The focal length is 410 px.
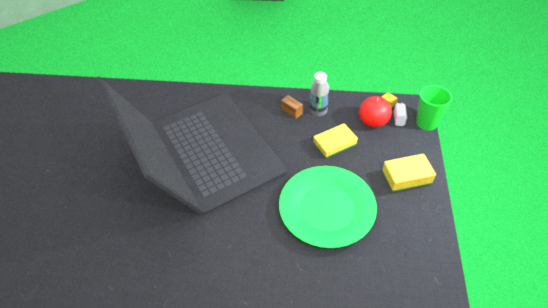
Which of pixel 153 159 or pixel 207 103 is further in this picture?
pixel 207 103

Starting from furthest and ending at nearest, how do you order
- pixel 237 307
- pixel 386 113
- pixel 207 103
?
1. pixel 207 103
2. pixel 386 113
3. pixel 237 307

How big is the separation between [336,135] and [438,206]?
0.949 feet

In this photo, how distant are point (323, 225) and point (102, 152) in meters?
0.593

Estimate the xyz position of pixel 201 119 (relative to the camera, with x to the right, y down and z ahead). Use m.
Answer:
(-0.193, -0.092, 1.108)

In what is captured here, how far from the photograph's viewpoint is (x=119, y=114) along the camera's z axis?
34.23 inches

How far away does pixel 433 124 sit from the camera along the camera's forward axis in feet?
3.438

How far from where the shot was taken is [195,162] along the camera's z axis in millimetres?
1013

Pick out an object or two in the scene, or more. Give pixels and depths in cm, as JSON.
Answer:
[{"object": "charger", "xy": [400, 114], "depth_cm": 105.9}, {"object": "sponge", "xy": [408, 173], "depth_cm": 93.4}, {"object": "block", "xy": [291, 107], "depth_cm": 109.7}, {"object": "bottle", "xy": [319, 95], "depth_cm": 106.1}]

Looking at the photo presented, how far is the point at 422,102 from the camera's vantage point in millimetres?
1013

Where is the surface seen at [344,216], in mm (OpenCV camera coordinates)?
(155, 137, 908)

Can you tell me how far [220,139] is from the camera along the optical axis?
1.058 m

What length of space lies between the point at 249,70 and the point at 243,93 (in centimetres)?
143.4

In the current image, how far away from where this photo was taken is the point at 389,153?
3.363 feet

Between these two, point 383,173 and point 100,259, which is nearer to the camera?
point 100,259

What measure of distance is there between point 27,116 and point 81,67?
1.665 meters

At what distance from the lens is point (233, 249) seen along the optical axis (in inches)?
34.32

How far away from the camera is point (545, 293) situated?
5.288ft
